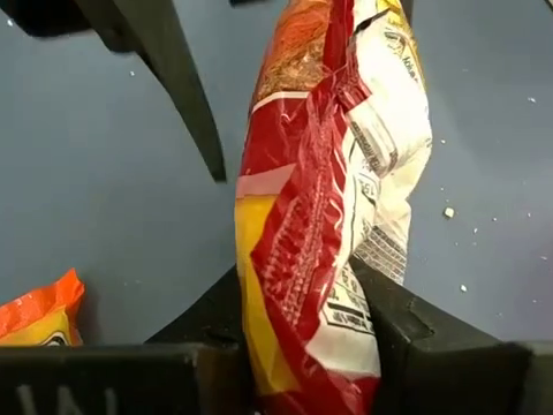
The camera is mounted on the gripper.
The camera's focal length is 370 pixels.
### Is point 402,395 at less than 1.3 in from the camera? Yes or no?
no

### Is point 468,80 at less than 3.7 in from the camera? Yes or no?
no

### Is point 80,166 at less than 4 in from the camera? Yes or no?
no

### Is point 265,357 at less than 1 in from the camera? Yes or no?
no

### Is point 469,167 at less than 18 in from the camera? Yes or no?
yes

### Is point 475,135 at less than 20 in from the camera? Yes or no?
yes

